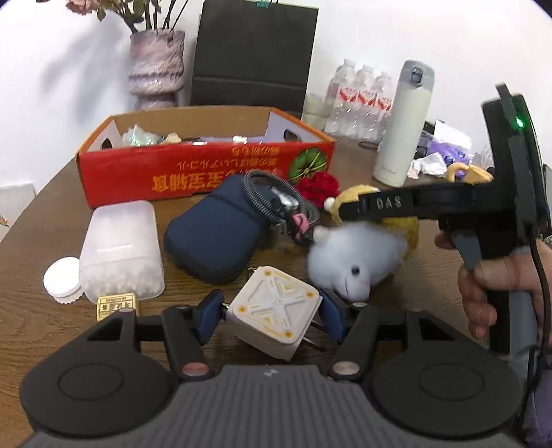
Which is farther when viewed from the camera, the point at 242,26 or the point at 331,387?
the point at 242,26

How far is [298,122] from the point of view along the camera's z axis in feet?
1.328

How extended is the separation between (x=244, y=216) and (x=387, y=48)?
0.711 meters

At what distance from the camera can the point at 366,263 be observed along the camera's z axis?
0.594 feet

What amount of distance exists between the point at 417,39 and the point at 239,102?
1.991 ft

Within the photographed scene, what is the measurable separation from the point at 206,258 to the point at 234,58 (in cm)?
46.5

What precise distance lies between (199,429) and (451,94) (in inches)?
41.28

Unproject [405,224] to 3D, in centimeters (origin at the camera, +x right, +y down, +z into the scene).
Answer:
(10.4, -0.6, 18.4)

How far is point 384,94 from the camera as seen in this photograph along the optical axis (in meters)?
0.618

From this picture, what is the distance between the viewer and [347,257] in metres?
0.185

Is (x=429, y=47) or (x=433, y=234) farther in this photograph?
(x=429, y=47)

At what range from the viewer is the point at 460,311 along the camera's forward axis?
0.203m

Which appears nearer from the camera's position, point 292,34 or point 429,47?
point 292,34

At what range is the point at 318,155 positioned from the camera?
0.330 meters

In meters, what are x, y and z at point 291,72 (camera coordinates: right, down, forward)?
(0.039, -0.344, 0.480)

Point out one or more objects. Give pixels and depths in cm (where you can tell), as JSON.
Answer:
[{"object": "charger", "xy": [272, 312], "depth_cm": 12.2}, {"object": "table", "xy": [41, 321]}]

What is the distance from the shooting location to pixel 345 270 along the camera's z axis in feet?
0.607

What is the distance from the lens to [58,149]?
0.536m
